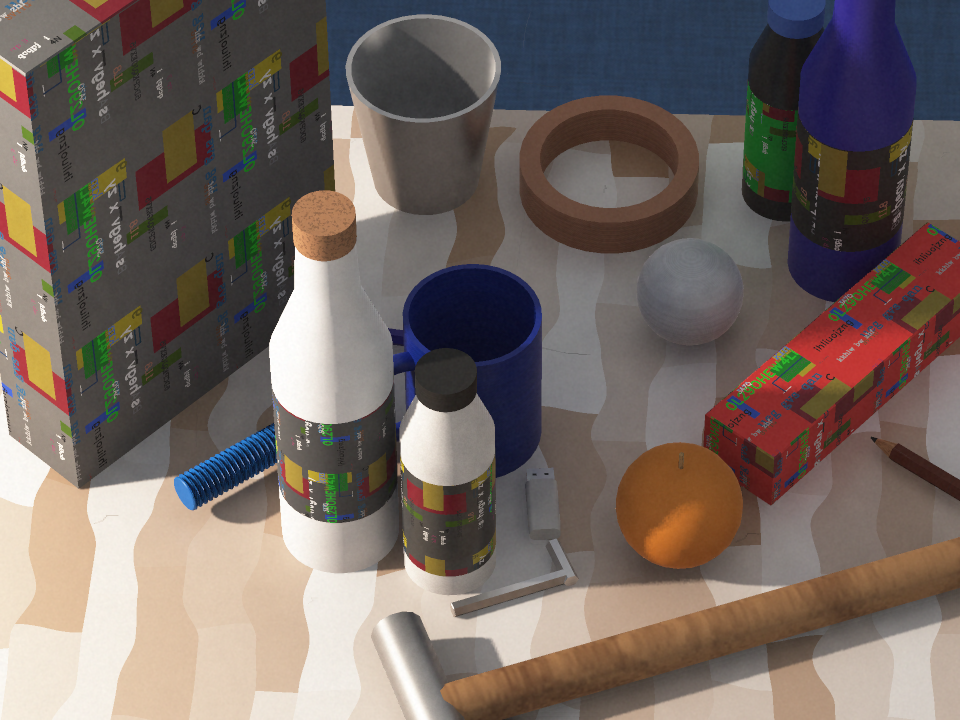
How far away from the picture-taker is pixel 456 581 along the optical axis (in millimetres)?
2013

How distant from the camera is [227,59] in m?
1.96

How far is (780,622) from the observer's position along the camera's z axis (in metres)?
1.98

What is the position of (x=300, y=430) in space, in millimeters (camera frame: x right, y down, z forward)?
(-88, 34, 1955)

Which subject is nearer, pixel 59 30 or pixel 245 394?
pixel 59 30

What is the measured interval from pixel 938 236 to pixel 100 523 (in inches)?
18.49

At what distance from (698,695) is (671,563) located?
71 millimetres

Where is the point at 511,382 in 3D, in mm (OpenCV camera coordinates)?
(16, 11, 2023)

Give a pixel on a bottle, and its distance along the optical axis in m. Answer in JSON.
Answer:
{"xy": [776, 104], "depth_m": 2.130}

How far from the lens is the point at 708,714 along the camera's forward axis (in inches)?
77.53

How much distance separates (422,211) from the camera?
2196 millimetres

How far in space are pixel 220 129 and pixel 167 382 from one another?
0.514 ft

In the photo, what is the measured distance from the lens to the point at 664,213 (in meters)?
2.17

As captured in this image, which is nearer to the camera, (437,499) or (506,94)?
(437,499)

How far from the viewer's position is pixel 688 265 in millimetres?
2095

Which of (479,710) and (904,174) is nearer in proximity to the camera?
(479,710)

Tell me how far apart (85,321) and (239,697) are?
202mm

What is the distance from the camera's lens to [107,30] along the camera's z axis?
187.8 centimetres
